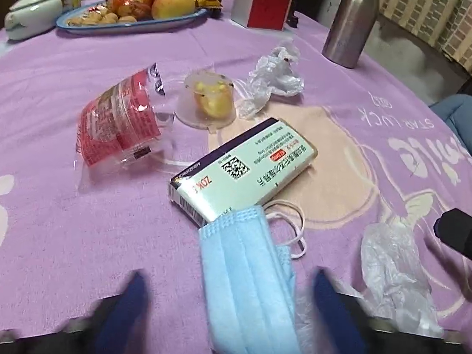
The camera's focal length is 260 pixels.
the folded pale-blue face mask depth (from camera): 92 millimeters
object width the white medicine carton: 47 millimeters
